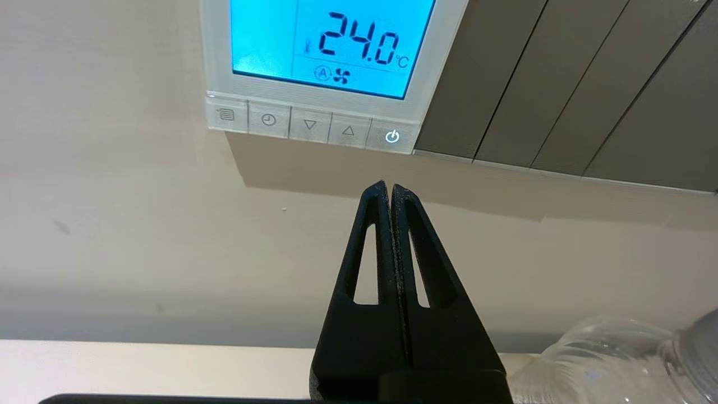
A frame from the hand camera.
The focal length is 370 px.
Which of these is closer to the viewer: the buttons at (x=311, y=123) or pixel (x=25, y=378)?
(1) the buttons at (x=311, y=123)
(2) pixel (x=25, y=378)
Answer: (1)
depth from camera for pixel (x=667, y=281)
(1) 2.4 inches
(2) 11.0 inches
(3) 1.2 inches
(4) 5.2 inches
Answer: (2)
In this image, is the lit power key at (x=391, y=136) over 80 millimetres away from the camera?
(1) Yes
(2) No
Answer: (1)
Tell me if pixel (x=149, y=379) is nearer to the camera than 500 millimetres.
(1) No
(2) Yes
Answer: (2)
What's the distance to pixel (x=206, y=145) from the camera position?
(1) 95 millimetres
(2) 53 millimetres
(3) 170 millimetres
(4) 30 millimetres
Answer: (3)
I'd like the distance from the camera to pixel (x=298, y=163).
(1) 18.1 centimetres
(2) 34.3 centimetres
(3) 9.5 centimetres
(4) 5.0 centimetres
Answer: (1)
